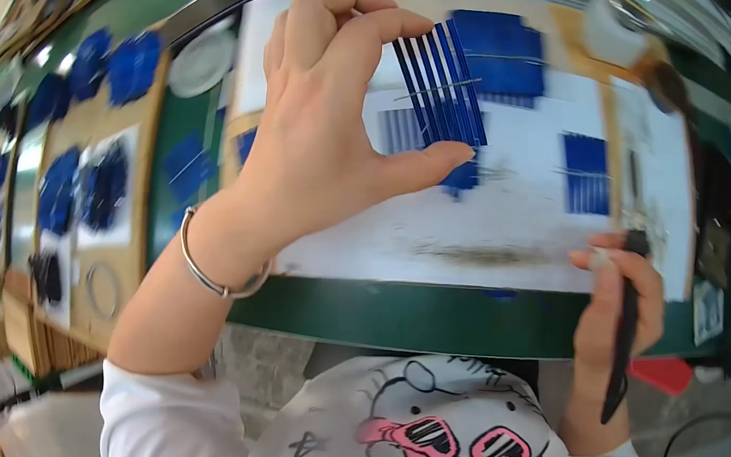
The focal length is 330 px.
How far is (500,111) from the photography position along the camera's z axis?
0.249 m

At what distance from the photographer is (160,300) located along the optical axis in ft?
0.576

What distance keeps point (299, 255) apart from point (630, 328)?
0.269m

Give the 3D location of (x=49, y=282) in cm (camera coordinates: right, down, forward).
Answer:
(-53.7, 7.4, 36.2)

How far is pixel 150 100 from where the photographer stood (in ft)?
1.118

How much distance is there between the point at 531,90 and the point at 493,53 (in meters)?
0.044

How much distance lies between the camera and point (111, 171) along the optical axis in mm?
334

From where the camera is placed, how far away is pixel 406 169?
0.156m

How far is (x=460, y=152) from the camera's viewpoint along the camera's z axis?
163 millimetres

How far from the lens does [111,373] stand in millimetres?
183

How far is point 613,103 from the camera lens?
22.9 centimetres

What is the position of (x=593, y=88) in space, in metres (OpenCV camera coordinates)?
(0.210, -0.134, 0.231)

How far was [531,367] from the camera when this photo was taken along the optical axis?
0.369 m

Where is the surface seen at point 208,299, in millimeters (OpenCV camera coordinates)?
(-93, 40, 177)
